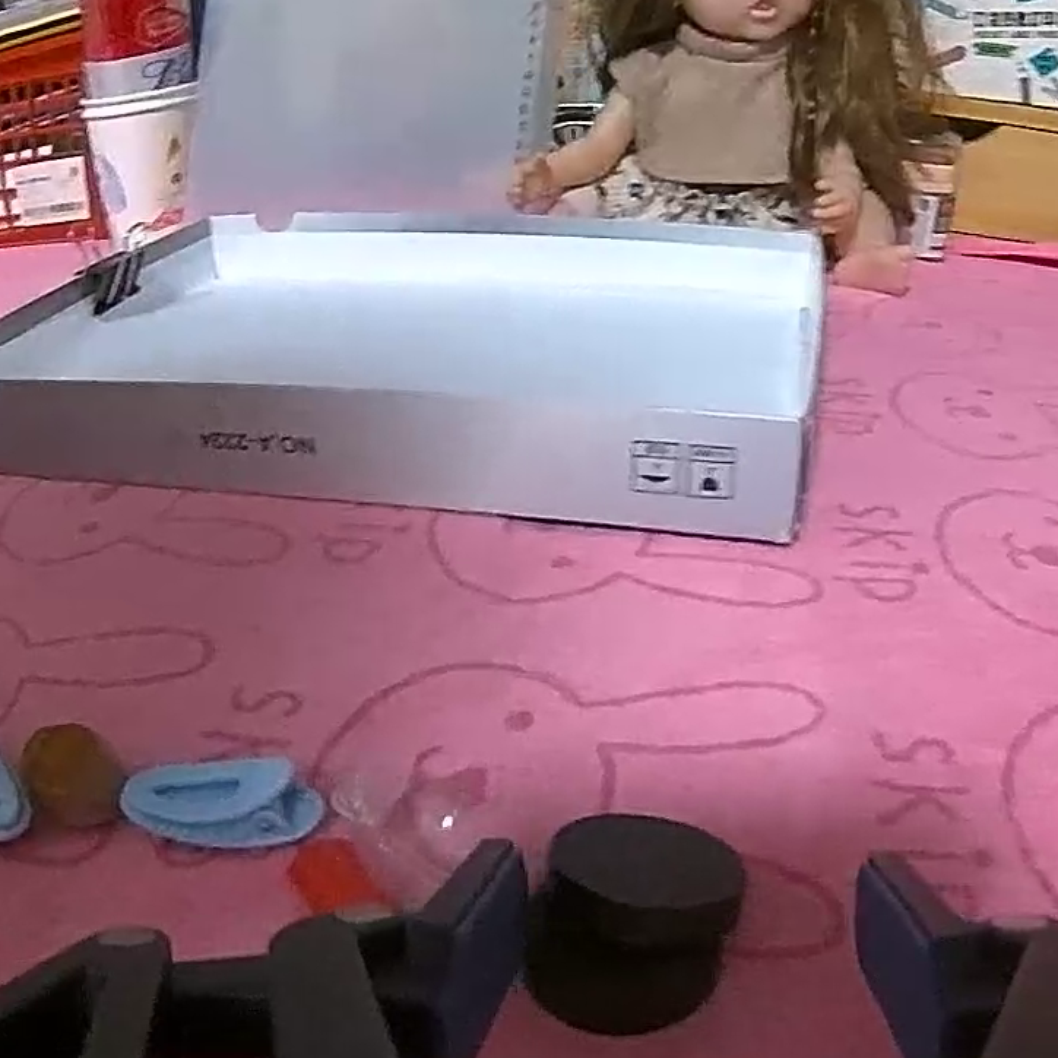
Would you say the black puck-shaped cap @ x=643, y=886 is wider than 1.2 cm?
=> Yes.
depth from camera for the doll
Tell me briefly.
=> 49.0 cm.
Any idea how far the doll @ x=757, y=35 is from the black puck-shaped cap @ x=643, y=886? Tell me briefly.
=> Around 46.6 cm, point to point.
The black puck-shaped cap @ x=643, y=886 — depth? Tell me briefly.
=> Depth: 16.1 cm.
